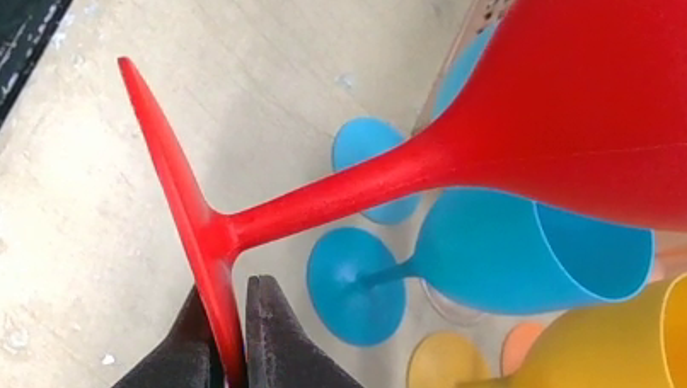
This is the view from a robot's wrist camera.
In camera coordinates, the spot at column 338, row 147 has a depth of 19.2 in.
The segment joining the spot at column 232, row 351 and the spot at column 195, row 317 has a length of 0.6 in.
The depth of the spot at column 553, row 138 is 5.3 in.
